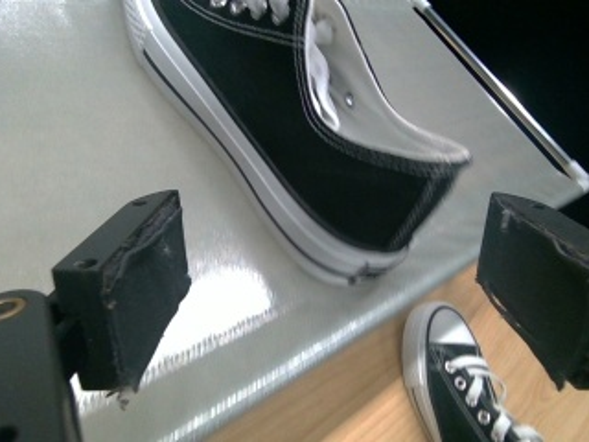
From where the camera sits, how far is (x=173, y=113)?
0.466 metres

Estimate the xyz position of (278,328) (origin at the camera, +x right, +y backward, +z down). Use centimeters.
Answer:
(-1.4, -37.5, 10.1)

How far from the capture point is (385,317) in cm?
42.6

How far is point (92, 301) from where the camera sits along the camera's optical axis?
0.235 ft

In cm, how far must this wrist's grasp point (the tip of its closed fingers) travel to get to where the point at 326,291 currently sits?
31.9

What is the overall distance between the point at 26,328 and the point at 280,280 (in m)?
0.342

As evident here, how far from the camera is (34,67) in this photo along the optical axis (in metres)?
0.430

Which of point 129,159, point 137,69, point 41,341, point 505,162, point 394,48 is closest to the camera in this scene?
point 41,341

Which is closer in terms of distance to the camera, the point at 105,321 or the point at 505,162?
the point at 105,321

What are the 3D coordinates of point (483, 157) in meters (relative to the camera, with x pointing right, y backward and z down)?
(0.320, -0.664, -0.108)

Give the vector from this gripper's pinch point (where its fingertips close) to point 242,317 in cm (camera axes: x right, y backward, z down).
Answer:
(-5.6, -26.0, 9.3)

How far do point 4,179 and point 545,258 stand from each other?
41.3cm

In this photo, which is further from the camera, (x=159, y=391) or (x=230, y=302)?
(x=230, y=302)

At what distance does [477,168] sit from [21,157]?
0.613m

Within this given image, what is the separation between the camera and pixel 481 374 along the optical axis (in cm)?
35.8

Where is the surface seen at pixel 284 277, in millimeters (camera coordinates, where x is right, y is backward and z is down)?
(-10, -407, 57)

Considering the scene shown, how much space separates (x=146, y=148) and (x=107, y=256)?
382 millimetres

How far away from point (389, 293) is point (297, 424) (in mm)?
175

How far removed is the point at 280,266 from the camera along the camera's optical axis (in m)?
0.412

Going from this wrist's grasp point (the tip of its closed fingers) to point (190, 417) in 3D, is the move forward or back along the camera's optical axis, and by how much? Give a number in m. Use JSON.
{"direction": "forward", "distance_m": 0.201}

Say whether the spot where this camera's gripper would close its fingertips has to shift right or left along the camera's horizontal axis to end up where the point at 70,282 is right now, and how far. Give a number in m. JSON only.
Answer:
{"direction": "left", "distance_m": 0.048}

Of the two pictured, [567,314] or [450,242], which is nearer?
[567,314]

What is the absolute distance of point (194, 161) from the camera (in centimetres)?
44.2

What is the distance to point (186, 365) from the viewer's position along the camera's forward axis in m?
0.328

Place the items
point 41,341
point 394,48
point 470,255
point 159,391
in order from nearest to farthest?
point 41,341, point 159,391, point 470,255, point 394,48

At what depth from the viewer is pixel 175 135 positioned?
0.450 m

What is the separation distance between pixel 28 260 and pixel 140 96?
223 millimetres
